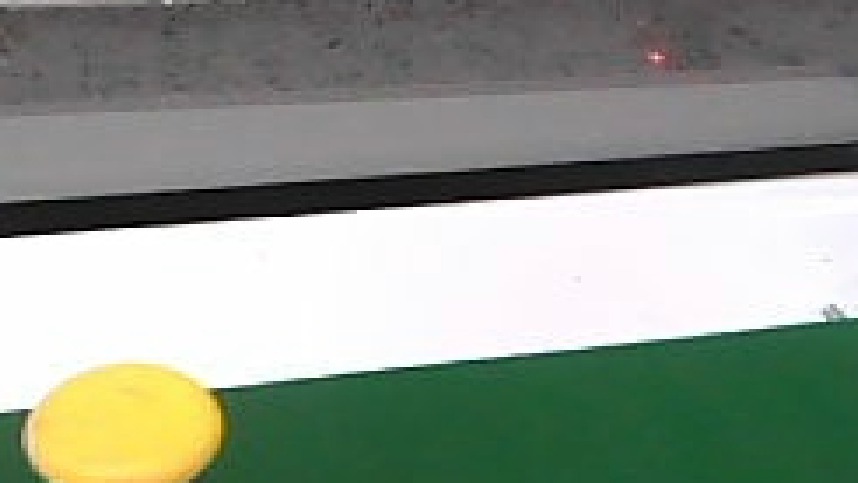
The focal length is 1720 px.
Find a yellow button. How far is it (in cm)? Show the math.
Location: (120, 435)
Edge pixels: (26, 432), (222, 432)
Size in the image = 222 − 26 = 196 px
Real size ≈ 3.9 cm
Distance = focal length × real size ÷ size in the image = 1720 × 3.9 ÷ 196 = 34.2 cm
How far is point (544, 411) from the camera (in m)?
0.476
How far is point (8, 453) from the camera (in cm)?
44.1
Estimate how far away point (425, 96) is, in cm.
65.0
